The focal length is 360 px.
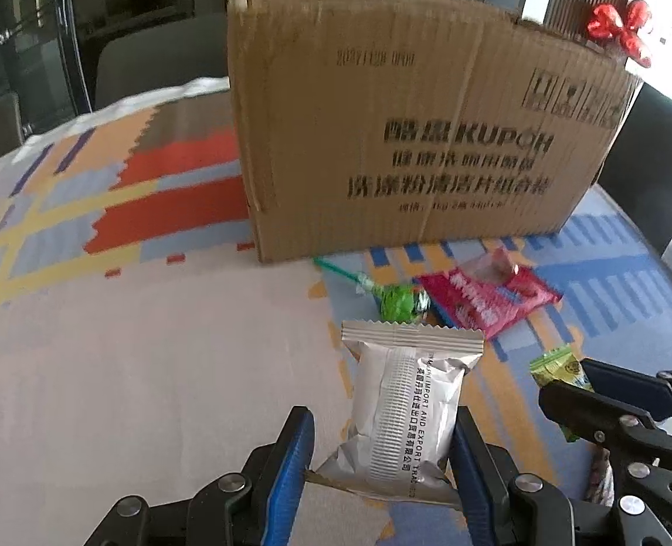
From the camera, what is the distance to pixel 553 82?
0.142m

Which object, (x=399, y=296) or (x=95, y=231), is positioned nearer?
(x=399, y=296)

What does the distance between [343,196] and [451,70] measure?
0.085 metres

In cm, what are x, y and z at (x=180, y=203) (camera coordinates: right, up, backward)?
(-12.5, 5.9, -26.8)

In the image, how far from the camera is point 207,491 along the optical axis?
7.1cm

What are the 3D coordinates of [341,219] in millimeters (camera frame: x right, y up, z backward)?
(3, 30, -201)

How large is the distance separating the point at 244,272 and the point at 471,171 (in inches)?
5.75

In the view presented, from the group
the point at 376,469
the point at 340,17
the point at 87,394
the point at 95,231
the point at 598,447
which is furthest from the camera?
the point at 95,231

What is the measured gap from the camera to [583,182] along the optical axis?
20.4cm

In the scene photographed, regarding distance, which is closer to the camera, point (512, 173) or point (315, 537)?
point (315, 537)

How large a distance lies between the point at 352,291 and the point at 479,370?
8.4 cm

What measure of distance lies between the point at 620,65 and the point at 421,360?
0.650 feet

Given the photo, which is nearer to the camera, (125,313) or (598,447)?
(598,447)

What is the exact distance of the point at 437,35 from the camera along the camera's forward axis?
124 millimetres

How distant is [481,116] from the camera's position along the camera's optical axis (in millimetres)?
159

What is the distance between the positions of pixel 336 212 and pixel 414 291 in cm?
6.1

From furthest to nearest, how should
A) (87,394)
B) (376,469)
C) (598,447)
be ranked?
(87,394) > (598,447) > (376,469)

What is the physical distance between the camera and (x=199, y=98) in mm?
446

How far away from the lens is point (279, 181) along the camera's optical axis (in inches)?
6.82

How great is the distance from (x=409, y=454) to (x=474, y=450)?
0.019m

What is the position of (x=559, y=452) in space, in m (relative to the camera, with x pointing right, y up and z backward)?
(0.111, -0.088, -0.138)

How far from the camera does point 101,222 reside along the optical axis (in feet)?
0.851

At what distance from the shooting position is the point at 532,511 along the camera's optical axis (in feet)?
0.183
